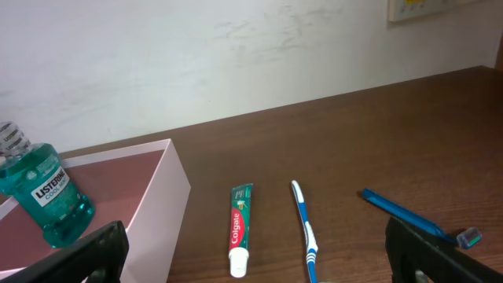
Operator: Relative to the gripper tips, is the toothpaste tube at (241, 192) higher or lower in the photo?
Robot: Higher
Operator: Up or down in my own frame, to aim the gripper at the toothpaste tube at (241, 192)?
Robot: down
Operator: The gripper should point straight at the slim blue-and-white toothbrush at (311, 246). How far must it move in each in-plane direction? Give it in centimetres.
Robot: right 6.3; down 13.6
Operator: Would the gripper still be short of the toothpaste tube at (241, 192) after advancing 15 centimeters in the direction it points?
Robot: Yes
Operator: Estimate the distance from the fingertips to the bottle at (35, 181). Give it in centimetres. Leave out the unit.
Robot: 33.9
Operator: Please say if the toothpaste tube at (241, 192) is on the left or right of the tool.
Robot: left
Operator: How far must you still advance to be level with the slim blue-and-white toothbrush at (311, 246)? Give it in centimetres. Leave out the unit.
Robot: 12.1
